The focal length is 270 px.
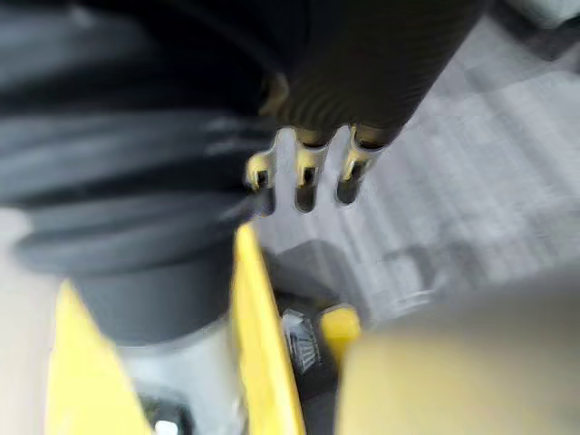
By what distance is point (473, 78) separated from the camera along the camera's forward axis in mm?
586

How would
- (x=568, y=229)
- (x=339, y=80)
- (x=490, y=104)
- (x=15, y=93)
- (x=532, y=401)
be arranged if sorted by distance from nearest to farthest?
1. (x=15, y=93)
2. (x=339, y=80)
3. (x=532, y=401)
4. (x=568, y=229)
5. (x=490, y=104)

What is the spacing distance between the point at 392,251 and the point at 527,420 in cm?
50.5

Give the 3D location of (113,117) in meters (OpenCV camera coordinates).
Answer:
(-0.024, -0.016, 0.039)

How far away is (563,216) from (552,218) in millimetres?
16

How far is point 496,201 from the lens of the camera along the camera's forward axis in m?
0.507

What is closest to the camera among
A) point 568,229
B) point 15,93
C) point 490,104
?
point 15,93

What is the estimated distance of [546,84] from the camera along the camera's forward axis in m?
0.515

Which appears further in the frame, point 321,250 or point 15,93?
point 321,250

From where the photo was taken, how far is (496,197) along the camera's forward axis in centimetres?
51.0

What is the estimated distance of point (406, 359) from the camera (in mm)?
127

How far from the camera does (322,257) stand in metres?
0.644

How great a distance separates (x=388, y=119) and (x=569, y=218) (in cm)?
59.2

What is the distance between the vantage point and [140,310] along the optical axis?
61 mm

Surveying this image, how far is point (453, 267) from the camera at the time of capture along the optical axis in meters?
0.512

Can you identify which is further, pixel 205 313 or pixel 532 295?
pixel 532 295

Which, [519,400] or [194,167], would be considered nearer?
[194,167]

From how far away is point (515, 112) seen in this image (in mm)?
530

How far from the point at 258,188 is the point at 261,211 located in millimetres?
42

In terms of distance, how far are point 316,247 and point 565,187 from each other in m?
0.468

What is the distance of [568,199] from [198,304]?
64.9cm

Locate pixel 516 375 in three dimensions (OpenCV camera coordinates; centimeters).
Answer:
(8.5, 5.3, 9.7)

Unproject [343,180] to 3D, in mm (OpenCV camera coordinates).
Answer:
(34, -26, 147)
